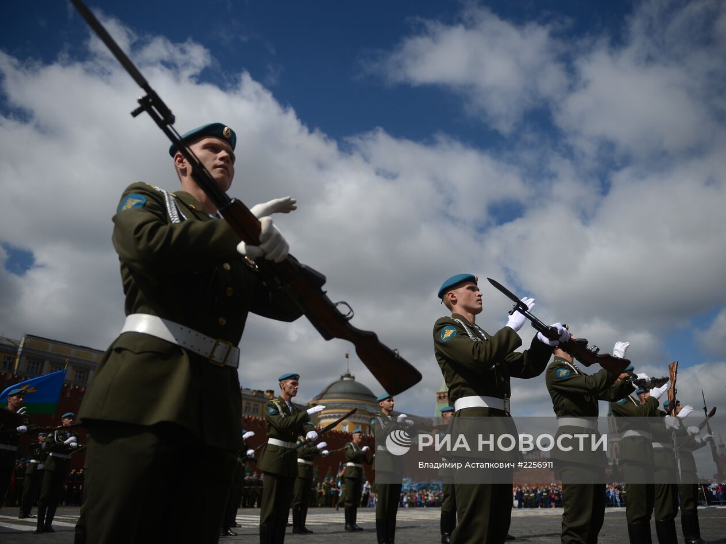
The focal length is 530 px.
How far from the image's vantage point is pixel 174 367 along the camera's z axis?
2.21 metres

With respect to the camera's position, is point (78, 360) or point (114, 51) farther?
point (78, 360)

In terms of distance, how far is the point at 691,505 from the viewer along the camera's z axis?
8860 mm

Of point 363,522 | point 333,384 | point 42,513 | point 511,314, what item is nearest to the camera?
point 511,314

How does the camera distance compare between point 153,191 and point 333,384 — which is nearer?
point 153,191

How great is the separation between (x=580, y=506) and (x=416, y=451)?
98.6 feet

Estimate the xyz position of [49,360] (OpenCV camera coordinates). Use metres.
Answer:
(-29.79, 8.38, 51.47)

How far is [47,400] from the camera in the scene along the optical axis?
57.7 ft

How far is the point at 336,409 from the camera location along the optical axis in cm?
6747

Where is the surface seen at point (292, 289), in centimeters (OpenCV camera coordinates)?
(-34, 9, 261)

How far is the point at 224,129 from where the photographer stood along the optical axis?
306 cm

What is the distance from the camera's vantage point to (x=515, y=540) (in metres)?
9.51

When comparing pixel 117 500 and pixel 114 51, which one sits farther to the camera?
pixel 114 51

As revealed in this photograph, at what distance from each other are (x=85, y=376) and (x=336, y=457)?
2756 cm

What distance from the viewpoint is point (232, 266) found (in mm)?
2644

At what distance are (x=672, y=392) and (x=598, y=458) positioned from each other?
18.6 feet

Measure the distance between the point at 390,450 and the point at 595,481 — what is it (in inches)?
241

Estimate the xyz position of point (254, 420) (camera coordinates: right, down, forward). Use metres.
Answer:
(-7.28, 9.96, 36.02)

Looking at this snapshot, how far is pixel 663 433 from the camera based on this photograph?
8.32 meters

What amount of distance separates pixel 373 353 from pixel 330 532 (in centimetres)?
1116

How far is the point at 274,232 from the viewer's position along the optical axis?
7.53ft

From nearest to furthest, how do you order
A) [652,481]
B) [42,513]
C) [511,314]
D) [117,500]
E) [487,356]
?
[117,500]
[487,356]
[511,314]
[652,481]
[42,513]

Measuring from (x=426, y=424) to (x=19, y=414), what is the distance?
1045cm
